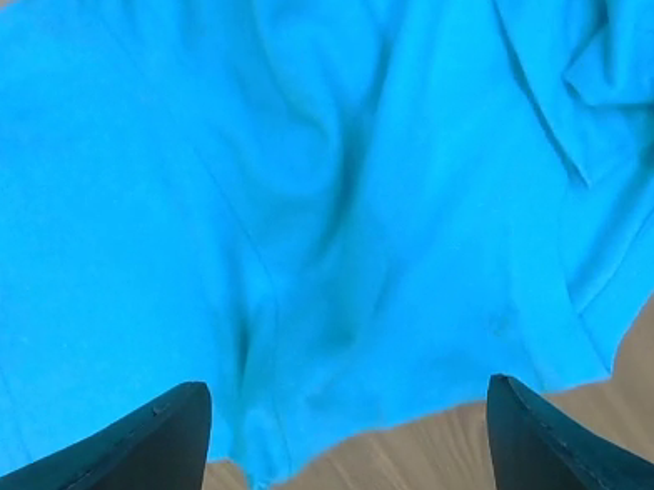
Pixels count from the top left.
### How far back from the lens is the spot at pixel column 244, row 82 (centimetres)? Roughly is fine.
around 22 cm

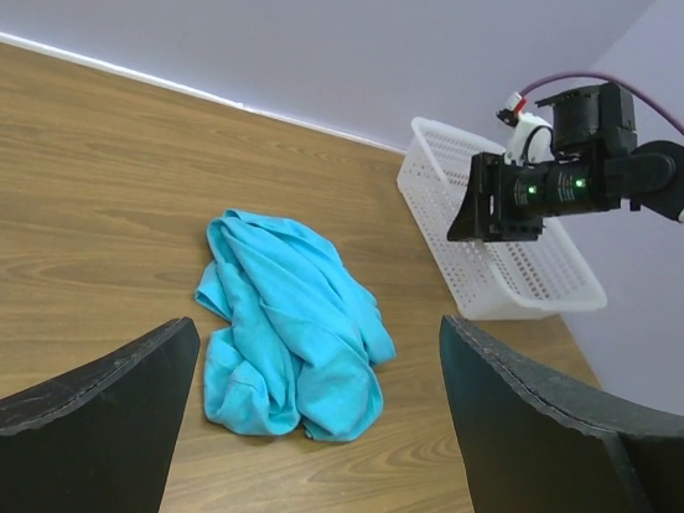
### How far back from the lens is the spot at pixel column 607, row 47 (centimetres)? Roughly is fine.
around 86 cm

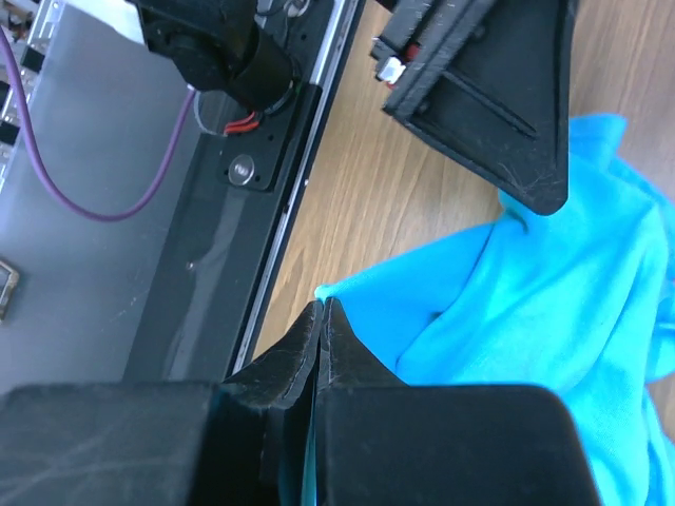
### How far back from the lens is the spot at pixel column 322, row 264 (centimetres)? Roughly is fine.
around 34 cm

